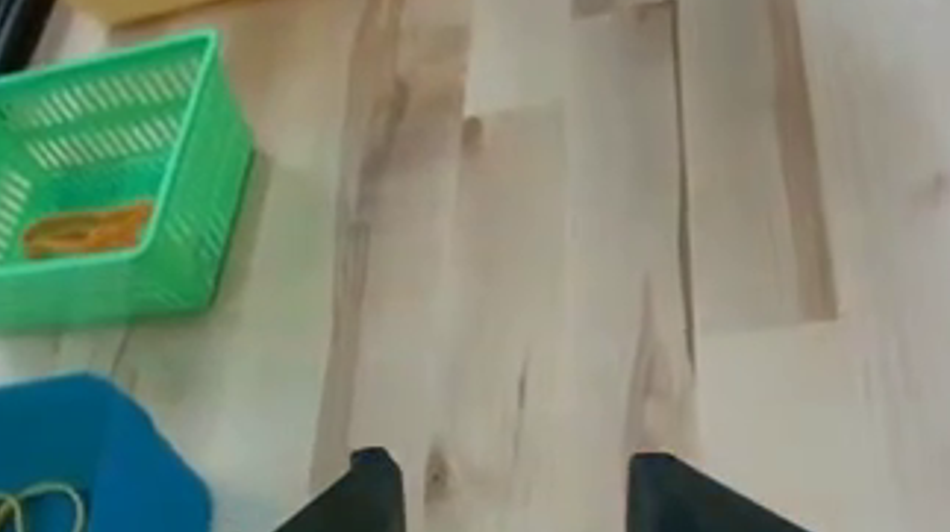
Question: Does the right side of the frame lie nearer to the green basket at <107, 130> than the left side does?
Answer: no

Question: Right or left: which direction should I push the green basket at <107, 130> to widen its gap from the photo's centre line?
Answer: left

